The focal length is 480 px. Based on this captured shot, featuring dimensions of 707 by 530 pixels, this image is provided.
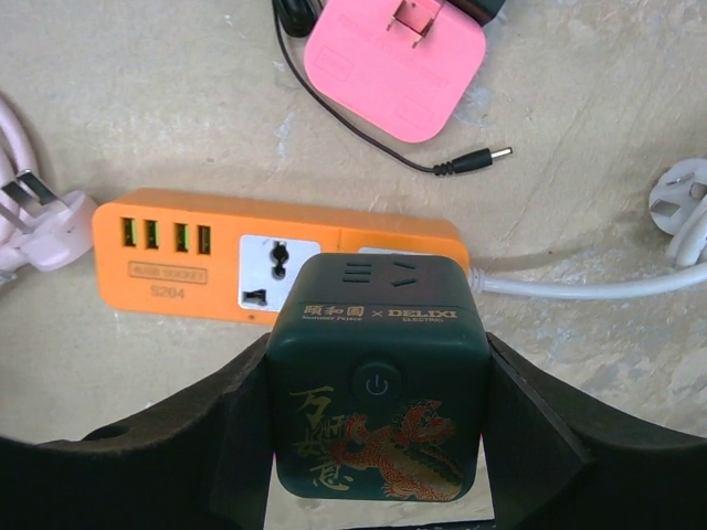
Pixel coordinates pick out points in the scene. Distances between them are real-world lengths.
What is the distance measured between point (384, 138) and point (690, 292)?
17.7cm

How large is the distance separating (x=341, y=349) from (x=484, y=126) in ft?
0.475

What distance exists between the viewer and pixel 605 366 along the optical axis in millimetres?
251

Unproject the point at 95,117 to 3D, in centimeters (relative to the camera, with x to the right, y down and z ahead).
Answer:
(-11.5, -6.6, 22.2)

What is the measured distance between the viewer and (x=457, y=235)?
21.2 centimetres

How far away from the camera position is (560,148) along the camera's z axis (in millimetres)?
218

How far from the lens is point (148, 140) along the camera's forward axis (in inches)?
8.83

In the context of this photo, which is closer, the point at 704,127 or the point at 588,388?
the point at 704,127

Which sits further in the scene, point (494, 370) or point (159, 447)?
point (494, 370)

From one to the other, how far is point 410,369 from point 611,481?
2.32 inches

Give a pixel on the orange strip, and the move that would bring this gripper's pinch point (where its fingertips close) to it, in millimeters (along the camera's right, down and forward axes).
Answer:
(175, 260), offset (-83, -30, 60)

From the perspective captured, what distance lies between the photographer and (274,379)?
0.398ft

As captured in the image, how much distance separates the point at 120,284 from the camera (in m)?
0.212

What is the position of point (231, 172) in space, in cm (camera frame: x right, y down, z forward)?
(-5.6, -4.3, 22.7)

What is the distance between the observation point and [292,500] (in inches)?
11.14

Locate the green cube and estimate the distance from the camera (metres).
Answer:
(377, 331), 0.117 metres

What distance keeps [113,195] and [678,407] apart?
31.9 centimetres

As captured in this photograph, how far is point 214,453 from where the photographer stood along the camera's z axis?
92mm

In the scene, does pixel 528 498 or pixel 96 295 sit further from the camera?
pixel 96 295
